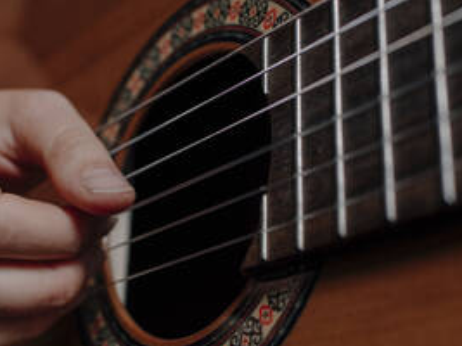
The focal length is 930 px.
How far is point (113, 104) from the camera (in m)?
0.32
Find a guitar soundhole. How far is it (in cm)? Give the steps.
Position in the image: (203, 232)
Opposite edges: (168, 336), (227, 59)
Apparent size = sqrt((227 - 168)^2 + (336 - 59)^2) = 283 px
Physical size: about 8.8 cm
Distance from the camera = focal length * physical size / apparent size = 930 * 8.8 / 283 = 28.9 cm
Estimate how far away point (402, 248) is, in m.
0.21
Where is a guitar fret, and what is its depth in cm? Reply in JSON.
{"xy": [440, 73], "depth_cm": 20.1}
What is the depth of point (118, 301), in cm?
29.2
